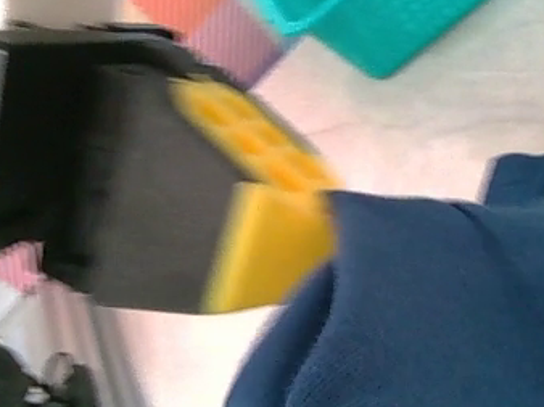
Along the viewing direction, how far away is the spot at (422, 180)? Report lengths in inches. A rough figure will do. Maybe 18 in.
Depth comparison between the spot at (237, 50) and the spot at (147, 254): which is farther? The spot at (237, 50), by depth.
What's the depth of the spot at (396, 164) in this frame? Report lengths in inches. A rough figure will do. Around 19 in.
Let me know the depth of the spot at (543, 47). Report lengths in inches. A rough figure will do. Somewhere near 18 in.
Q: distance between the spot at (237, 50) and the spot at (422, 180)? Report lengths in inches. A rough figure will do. Roughly 14 in in a straight line.
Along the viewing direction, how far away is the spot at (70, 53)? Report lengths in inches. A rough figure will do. Close to 6 in.
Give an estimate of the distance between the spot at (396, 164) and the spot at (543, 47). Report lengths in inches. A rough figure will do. ~5 in
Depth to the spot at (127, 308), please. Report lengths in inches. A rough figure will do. That's 6 in.
